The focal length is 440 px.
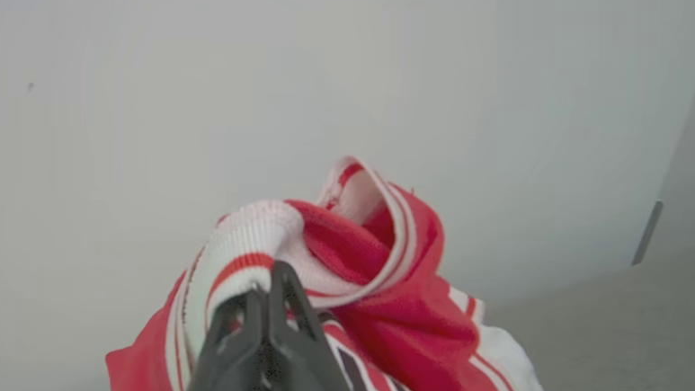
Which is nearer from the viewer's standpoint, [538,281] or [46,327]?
[46,327]

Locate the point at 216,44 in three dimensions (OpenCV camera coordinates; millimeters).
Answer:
(-121, -142, 407)

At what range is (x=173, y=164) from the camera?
44.6 cm

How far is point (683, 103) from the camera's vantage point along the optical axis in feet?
2.12

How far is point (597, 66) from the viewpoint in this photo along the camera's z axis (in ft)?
1.86

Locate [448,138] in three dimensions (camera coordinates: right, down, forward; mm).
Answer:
(116, -66, 548)

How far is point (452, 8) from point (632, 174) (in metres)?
0.39

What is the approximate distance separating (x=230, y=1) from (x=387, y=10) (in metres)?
0.15

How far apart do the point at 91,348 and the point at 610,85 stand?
2.361ft

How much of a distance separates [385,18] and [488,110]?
173 mm

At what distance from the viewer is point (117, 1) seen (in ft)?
1.18

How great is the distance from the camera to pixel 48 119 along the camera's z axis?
38.2 cm

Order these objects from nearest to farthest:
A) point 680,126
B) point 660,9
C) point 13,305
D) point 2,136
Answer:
point 2,136 < point 13,305 < point 660,9 < point 680,126

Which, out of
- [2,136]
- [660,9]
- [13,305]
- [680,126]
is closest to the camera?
[2,136]

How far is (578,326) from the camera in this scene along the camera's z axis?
1.758 feet

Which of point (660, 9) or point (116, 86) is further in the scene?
point (660, 9)

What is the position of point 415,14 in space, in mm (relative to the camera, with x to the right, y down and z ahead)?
(67, -178, 460)

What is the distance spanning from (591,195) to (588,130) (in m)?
0.11

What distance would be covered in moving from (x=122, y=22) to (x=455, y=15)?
0.32 m

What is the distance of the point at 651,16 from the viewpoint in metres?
0.56

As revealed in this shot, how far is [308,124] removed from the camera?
47.9 cm

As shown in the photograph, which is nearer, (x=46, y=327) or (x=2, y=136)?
(x=2, y=136)

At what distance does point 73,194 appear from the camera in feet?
1.39
